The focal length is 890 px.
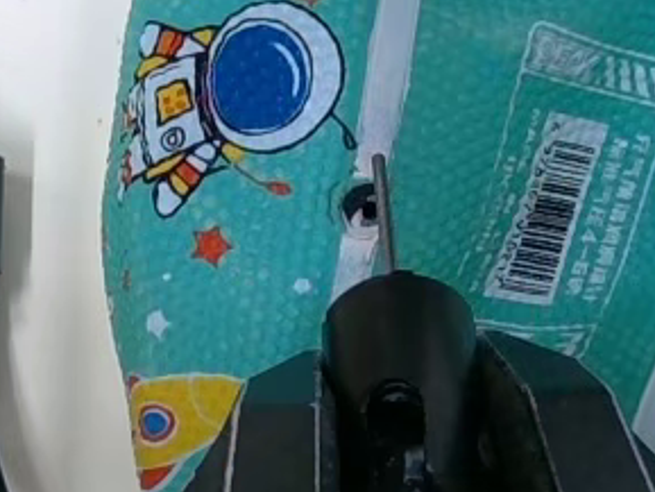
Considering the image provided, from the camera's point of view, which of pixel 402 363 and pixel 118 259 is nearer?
pixel 402 363

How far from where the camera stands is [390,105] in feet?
0.386

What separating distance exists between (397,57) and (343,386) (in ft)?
0.161

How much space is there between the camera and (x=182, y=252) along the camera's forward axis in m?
0.118

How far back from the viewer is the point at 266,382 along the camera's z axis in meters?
0.089

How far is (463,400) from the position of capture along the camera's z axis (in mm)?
87

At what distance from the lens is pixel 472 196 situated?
0.390 feet

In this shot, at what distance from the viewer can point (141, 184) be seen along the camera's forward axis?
0.122 meters

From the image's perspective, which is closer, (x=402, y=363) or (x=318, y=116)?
(x=402, y=363)

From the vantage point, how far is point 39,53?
0.587 ft

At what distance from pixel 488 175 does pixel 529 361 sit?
0.037 metres

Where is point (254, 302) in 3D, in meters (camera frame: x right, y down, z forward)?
(-0.009, 0.007, 0.116)

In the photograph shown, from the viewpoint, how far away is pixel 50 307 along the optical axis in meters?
0.173

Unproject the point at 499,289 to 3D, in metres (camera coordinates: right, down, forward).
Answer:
(0.023, 0.006, 0.119)

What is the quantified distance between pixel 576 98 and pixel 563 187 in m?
0.012

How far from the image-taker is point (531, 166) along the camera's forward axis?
0.120 meters

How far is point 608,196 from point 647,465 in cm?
5.7

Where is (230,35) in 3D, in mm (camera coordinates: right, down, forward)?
(-13, -28, 120)

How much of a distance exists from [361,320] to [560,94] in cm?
4.7

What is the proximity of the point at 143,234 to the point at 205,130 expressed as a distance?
0.054 ft

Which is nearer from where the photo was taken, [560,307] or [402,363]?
[402,363]
